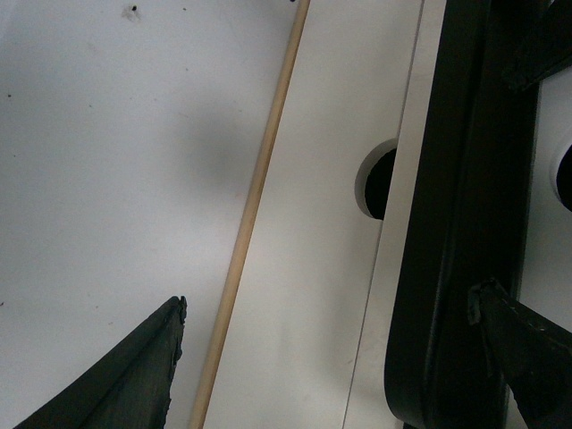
Q: Is it more than 30 cm from the camera to the small notch seen at (380, 183)?
A: no
Q: The handle seen at (456, 224) and the point at (66, 135): which is further from the camera?
A: point at (66, 135)
Q: How far does the handle seen at (456, 224) sit from the point at (387, 159) in centimeters?
A: 8.2
Q: Length of the straight line joining the point at (66, 135) and the point at (440, 172) in centimeters?
A: 18.4
Q: Tell me the distance from the viewpoint to the point at (21, 140). Use centimeters.
A: 17.5
